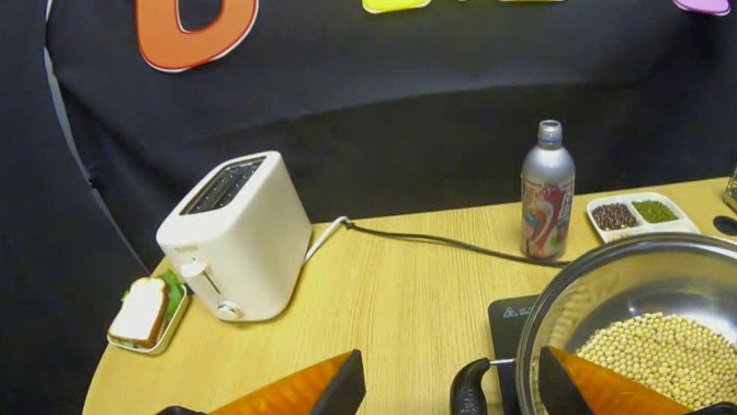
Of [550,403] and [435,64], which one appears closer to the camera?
[550,403]

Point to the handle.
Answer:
(467, 407)

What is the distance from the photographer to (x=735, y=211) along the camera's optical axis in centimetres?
31.8

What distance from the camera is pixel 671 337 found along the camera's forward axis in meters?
0.19

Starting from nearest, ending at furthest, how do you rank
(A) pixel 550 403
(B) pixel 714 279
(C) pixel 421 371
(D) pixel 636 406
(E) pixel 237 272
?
(D) pixel 636 406 < (A) pixel 550 403 < (B) pixel 714 279 < (C) pixel 421 371 < (E) pixel 237 272

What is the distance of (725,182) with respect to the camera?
39.0 cm

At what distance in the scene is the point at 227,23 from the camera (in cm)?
47.6

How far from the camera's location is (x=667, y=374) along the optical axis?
16.5 centimetres

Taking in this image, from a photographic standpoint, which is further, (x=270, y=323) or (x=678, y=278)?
(x=270, y=323)

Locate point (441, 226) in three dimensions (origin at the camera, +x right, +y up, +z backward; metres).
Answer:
(0.109, -0.033, -0.518)

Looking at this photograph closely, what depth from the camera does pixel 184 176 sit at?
611 mm

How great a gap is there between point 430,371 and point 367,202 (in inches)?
13.69

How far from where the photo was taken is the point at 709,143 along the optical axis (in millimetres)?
459

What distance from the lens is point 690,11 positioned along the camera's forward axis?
333 mm

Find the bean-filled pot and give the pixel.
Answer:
(681,347)

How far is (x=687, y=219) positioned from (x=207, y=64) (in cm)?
79.3

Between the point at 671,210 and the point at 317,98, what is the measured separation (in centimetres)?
57.5

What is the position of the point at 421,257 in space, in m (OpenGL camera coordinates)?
(0.070, -0.077, -0.466)

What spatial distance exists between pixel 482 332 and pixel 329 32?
1.651ft
